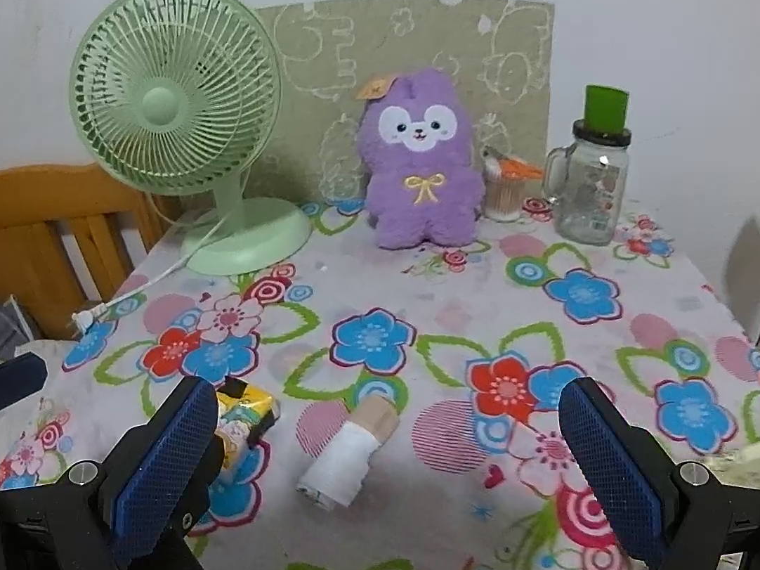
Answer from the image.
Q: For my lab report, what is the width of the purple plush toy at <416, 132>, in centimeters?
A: around 12.2 cm
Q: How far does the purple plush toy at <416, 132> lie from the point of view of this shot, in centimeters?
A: around 48.0 cm
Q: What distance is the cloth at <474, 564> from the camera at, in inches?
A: around 8.1 in
